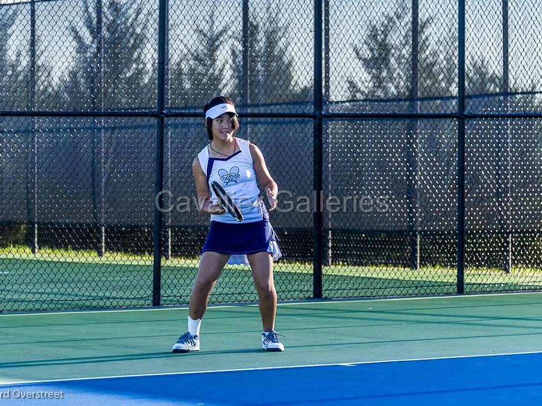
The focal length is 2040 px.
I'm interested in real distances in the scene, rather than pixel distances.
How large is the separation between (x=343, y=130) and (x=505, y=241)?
2553 millimetres

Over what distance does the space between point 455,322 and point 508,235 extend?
9034 mm

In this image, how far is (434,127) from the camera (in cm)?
2542

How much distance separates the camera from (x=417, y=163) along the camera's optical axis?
25495mm

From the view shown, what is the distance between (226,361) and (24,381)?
168 centimetres

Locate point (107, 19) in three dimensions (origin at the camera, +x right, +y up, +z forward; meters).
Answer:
(-2.31, 2.58, 28.75)

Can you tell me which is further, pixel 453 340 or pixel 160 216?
pixel 160 216

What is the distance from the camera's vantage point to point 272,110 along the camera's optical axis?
26.8m

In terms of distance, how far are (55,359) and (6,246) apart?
19374mm

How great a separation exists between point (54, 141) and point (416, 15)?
6.92 m

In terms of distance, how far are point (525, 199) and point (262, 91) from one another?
4.00 meters

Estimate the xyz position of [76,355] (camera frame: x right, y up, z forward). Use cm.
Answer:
(-121, -95, 1262)

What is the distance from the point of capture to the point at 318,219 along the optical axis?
18.7 meters

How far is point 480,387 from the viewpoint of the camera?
10.4 metres

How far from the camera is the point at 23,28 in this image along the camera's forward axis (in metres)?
30.2

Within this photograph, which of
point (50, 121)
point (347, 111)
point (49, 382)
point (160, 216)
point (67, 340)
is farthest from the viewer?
point (50, 121)

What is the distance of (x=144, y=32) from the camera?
2753 cm

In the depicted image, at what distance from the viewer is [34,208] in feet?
98.7

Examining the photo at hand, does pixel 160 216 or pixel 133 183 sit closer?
pixel 160 216

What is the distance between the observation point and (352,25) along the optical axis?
2513 centimetres

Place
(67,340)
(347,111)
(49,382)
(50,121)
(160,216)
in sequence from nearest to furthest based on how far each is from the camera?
1. (49,382)
2. (67,340)
3. (160,216)
4. (347,111)
5. (50,121)

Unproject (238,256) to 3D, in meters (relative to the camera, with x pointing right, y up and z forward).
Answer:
(-0.21, -0.34, 12.92)
